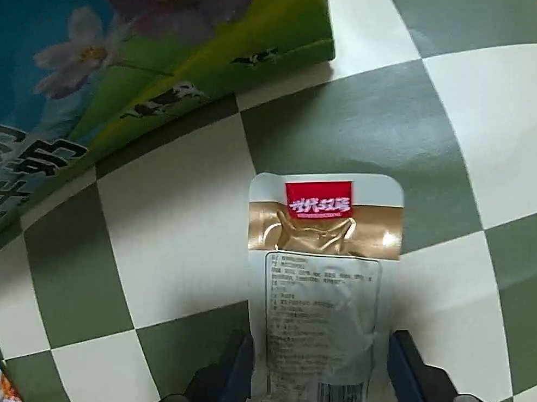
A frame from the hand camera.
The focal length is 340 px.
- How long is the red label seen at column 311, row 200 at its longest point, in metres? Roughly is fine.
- 0.02 metres
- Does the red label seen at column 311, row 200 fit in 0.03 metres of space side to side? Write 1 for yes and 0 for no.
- 1
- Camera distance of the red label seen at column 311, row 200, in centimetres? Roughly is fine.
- 12 centimetres
